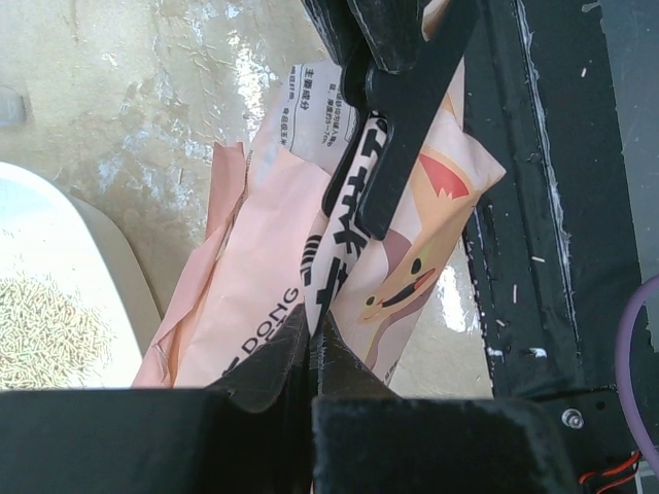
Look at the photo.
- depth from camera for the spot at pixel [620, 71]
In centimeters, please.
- The camera is separated from the spot at pixel [620, 71] by 25.7 cm.
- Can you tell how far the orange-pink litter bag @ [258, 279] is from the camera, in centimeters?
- From where the picture was taken, the orange-pink litter bag @ [258, 279] is about 17.1 cm away.
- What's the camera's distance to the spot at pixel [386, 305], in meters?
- From the lens, the spot at pixel [386, 305] is about 0.170 m away.
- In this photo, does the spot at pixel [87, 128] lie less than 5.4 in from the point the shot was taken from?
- no
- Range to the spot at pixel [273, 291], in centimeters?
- The spot at pixel [273, 291] lies at roughly 16.6 cm from the camera.
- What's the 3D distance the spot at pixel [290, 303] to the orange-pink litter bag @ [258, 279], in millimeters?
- The vector from the spot at pixel [290, 303] to the orange-pink litter bag @ [258, 279] has a length of 20 mm.
